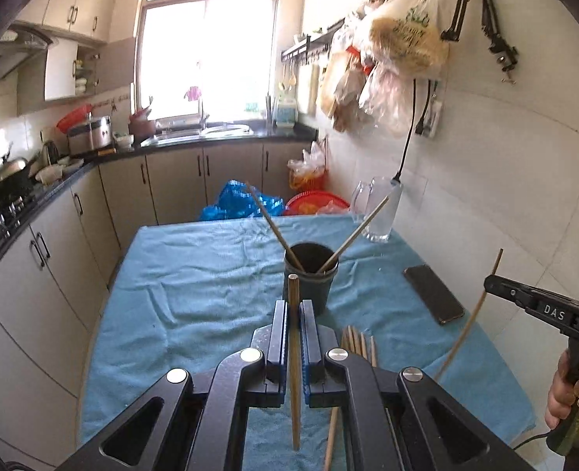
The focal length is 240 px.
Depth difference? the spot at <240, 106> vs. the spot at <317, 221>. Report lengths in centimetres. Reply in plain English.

About 109.2 cm.

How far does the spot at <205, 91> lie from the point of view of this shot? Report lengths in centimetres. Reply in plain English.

Its depth is about 160.5 cm.

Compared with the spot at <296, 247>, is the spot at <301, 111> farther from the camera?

Yes.

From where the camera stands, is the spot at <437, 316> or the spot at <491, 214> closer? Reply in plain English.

Pretty sure it's the spot at <437, 316>.

